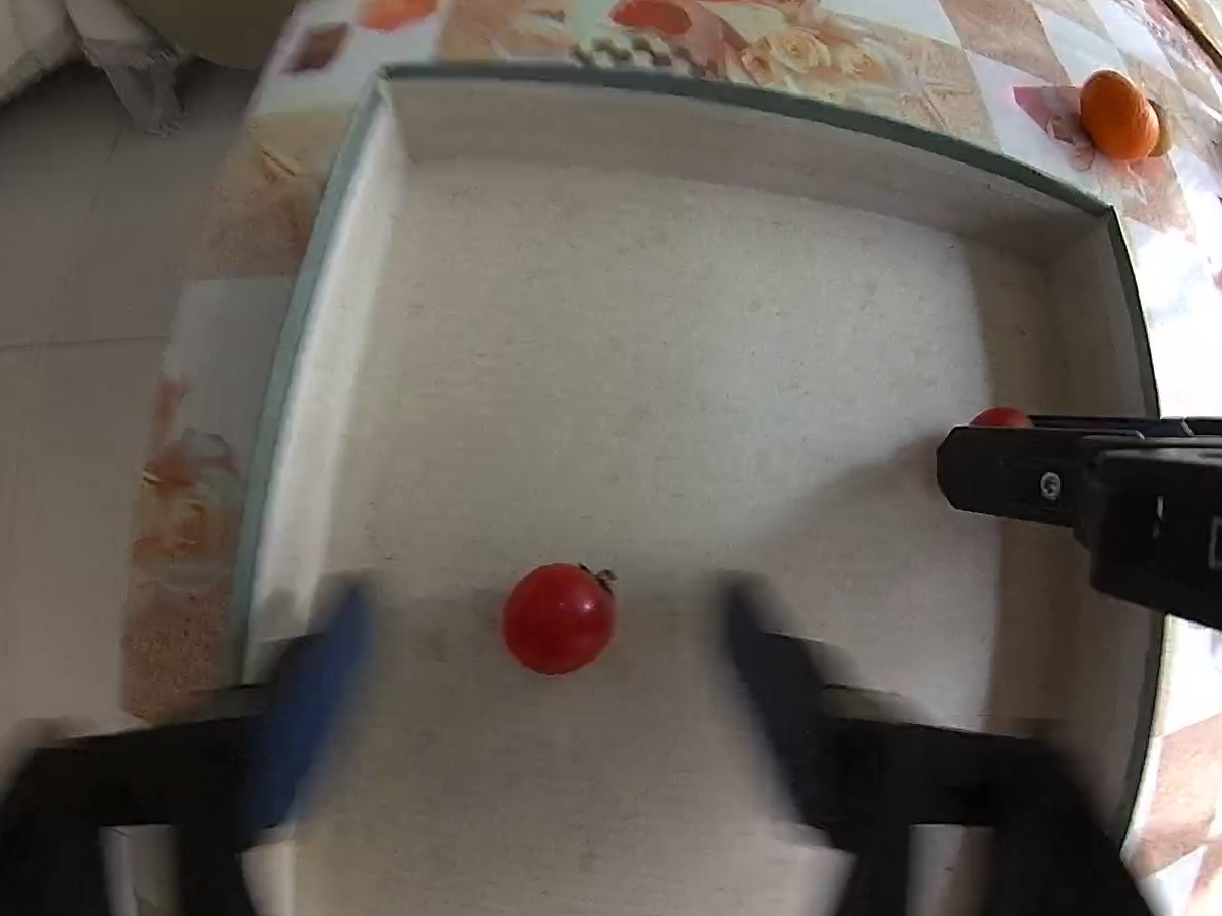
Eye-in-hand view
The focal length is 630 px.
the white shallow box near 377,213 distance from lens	14.6 centimeters
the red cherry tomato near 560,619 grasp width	2.2 centimeters
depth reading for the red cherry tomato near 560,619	11.1 centimeters
